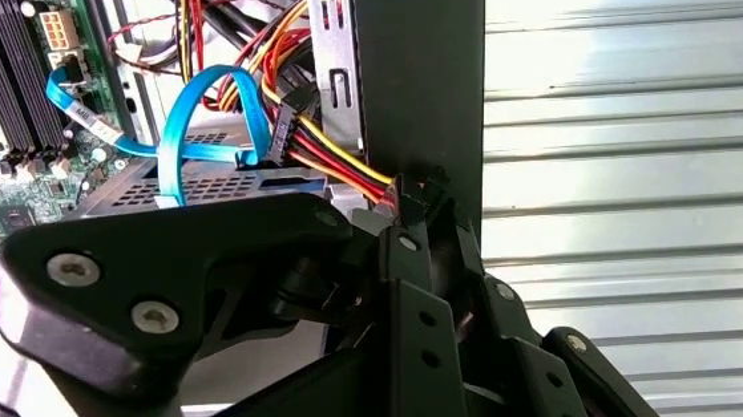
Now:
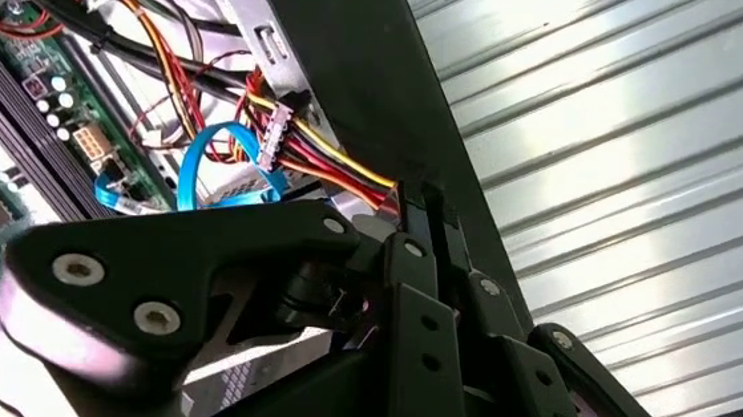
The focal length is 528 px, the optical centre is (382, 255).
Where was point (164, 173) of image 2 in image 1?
[127, 92]
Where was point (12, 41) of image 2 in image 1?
out of view
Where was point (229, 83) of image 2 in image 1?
[242, 27]
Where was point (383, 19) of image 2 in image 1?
[455, 28]
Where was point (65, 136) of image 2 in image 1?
[29, 12]
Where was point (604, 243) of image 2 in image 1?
[531, 303]
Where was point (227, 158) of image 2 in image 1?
[211, 103]
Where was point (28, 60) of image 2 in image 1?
out of view
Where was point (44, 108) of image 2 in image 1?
out of view
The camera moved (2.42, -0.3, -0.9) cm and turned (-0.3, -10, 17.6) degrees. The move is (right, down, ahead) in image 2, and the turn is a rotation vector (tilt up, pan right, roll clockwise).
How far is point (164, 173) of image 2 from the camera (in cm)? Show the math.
In image 1: (127, 92)
Lens distortion: small
Without the rotation = (127, 92) rotated by (0.3, 10, -17.6) degrees = (197, 166)
Parallax in x = 197 − 164 = 33 px
Pixels from centre = 197 − 382 = -185 px
Depth = (focal length × move right − pixels from centre × move ahead) ÷ parallax = (528 × 2.42 − (-185) × (-0.9)) ÷ 33 = (1277.76 − 166.5) ÷ 33 = 1111.26 ÷ 33 = 33.7 cm
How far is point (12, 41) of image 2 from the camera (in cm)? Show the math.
In image 1: out of view, so can't triangulate
Estimated depth ≈ 29.4 cm
